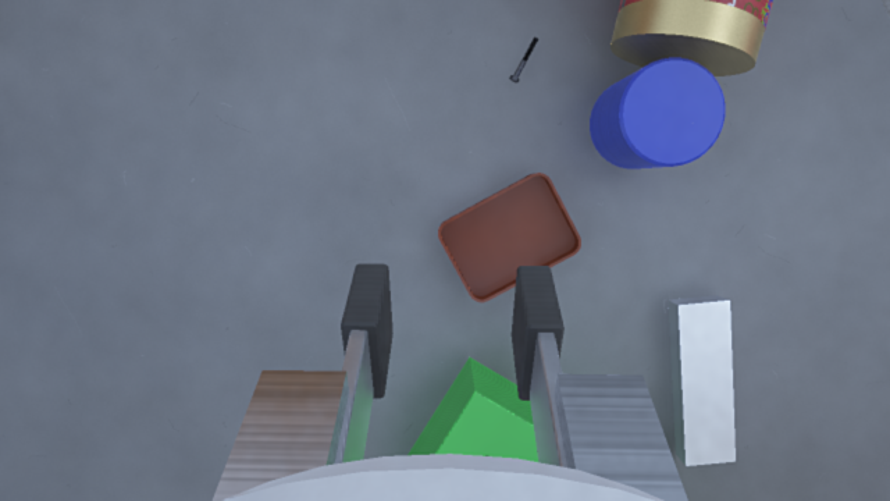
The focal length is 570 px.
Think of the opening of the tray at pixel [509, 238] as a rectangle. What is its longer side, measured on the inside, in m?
0.064 meters

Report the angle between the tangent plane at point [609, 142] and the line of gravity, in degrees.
0°

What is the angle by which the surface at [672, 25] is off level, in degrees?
31°

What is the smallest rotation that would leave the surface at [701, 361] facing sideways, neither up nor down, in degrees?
90°

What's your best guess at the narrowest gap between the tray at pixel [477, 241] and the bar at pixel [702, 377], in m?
0.061 meters

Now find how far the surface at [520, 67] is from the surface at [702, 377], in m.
0.194 meters

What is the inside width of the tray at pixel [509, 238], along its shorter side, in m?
0.046 meters

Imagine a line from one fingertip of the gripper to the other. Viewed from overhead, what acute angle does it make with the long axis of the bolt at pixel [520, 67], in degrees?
62°

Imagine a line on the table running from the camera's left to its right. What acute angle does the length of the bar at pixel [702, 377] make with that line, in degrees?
85°

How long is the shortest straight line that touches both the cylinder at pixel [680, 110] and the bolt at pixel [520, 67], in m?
0.042 meters

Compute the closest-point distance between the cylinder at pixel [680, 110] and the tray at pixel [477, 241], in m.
0.030 meters

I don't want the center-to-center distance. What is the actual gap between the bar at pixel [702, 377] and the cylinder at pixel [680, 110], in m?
0.075 meters

